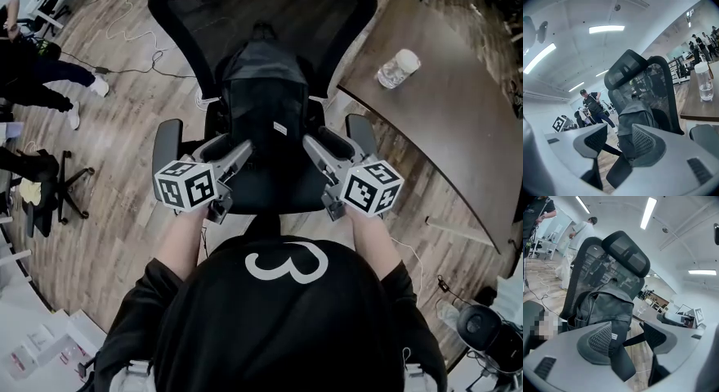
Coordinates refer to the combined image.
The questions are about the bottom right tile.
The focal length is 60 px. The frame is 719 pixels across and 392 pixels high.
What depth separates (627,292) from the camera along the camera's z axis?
0.454m

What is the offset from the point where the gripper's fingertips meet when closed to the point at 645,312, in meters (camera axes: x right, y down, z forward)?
(0.286, 0.183, 0.558)

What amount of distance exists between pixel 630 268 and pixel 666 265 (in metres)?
3.663

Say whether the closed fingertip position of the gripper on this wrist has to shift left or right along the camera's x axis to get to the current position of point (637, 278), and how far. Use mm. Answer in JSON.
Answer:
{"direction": "right", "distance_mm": 109}

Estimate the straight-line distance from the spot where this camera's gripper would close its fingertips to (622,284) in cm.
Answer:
33.0

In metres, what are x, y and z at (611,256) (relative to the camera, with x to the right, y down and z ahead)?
(-0.058, -0.226, 0.313)

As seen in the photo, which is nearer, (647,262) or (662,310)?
(647,262)

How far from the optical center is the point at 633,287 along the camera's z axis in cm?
46.1

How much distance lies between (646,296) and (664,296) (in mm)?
1588

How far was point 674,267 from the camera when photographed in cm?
247.1

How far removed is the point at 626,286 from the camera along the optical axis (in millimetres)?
433

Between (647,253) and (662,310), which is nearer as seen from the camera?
(647,253)

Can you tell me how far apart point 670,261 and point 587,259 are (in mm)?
4118

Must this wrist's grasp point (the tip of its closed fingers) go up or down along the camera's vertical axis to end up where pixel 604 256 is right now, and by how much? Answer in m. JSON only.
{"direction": "up", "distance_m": 0.267}

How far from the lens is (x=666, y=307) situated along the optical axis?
3035 mm

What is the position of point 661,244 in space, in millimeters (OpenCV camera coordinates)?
(1937, -2529, 1948)

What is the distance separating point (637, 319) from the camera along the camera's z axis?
0.468m

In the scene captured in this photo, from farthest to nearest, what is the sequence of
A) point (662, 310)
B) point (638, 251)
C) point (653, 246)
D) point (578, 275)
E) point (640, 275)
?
point (662, 310) → point (653, 246) → point (640, 275) → point (638, 251) → point (578, 275)

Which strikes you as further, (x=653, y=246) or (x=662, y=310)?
(x=662, y=310)

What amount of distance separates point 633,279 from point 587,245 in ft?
1.230

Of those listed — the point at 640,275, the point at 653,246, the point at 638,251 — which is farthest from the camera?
the point at 653,246

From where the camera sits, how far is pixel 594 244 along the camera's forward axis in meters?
0.245

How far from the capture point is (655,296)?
466.7cm

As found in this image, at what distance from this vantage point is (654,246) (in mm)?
2286

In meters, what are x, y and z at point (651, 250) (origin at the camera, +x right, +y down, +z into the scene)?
(1.588, -2.377, 2.423)

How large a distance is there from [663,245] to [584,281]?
3597 mm

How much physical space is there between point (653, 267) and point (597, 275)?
10.953 ft
